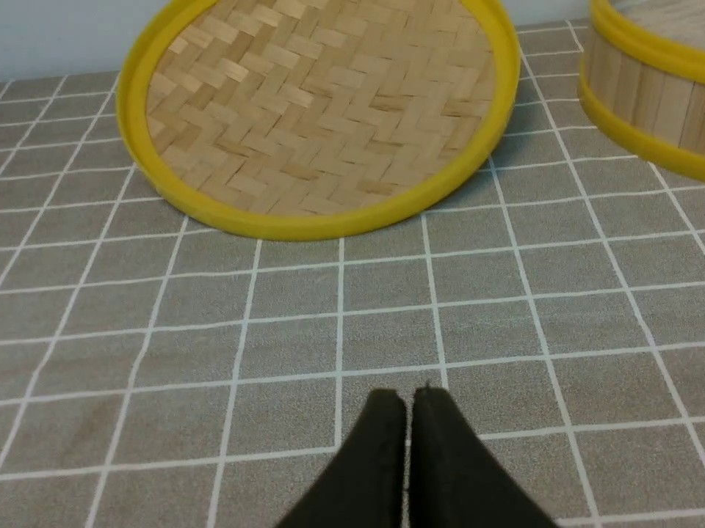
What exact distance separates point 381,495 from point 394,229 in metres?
0.30

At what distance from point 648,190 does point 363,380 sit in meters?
0.21

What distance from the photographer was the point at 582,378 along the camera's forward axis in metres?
0.28

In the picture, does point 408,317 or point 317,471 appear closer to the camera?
point 317,471

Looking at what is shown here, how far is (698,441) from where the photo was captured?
0.26m

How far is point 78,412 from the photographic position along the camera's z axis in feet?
0.98

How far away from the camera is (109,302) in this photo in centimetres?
35.3

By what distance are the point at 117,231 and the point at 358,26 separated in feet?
0.69

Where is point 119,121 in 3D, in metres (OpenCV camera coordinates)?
(-0.139, -0.086, 0.410)

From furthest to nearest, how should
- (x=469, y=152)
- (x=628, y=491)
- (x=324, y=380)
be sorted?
1. (x=469, y=152)
2. (x=324, y=380)
3. (x=628, y=491)

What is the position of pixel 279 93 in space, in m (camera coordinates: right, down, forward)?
(-0.046, -0.109, 0.429)

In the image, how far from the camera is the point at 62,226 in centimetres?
40.9

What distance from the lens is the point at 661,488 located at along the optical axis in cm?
24.3

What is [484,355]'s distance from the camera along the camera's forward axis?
0.30 metres

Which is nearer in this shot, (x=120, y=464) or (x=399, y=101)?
(x=120, y=464)

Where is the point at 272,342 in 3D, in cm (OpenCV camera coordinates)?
(-3.8, 3.8, 32.0)

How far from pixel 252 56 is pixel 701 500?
0.36 m

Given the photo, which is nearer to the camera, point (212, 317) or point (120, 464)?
point (120, 464)

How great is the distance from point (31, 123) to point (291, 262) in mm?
277

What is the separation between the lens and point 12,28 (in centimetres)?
56.1

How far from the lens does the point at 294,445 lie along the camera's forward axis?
0.28 metres

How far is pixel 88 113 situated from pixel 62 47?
95 millimetres

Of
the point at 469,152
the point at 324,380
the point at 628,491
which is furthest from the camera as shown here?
the point at 469,152
